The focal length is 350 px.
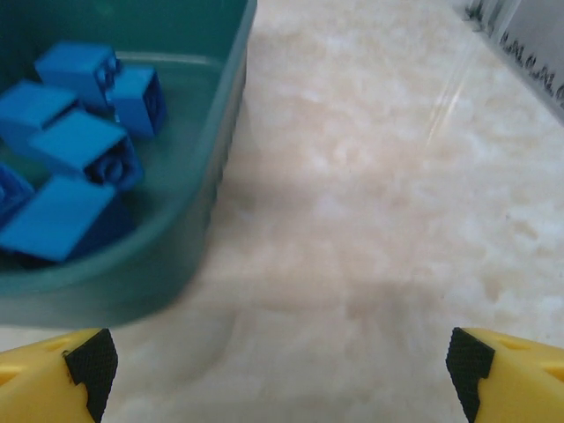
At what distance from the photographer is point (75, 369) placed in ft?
0.248

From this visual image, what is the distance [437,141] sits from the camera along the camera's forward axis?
23.7 cm

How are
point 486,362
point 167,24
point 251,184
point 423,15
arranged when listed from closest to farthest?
point 486,362
point 251,184
point 167,24
point 423,15

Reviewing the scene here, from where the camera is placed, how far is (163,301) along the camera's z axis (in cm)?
14.6

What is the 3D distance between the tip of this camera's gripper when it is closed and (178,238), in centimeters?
4.9

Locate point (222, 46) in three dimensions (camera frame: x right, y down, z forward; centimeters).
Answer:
(-4.4, -12.3, 25.1)

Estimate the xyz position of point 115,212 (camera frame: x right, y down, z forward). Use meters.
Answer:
(-0.076, -0.001, 0.156)

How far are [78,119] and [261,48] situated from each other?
184mm

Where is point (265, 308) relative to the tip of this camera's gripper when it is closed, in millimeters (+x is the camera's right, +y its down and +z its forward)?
(-8, 7, 65)

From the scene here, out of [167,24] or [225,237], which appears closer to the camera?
[225,237]

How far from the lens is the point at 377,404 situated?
13.5 centimetres

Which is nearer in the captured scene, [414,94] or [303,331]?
[303,331]

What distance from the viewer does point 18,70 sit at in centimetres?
22.4

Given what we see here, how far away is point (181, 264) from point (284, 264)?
0.055 metres

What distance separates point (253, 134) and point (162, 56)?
105 mm

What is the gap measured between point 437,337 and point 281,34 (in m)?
0.294

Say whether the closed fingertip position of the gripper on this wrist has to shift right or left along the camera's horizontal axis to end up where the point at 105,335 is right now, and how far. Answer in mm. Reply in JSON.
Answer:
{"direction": "left", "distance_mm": 46}

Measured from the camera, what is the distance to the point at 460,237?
0.187m

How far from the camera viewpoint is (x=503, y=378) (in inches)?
2.84

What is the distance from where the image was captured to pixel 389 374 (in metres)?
0.142

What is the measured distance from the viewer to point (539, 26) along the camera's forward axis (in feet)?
1.209

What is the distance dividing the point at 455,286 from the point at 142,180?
6.98 inches

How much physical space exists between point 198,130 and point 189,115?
1.8 centimetres

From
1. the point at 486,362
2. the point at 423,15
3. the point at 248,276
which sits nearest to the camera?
the point at 486,362

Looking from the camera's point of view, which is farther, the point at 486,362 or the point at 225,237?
the point at 225,237

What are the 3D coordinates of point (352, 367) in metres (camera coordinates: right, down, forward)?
(0.029, 0.064, 0.144)

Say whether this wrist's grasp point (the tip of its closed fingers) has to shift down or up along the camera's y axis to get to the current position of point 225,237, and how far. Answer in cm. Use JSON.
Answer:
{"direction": "up", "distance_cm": 2.4}
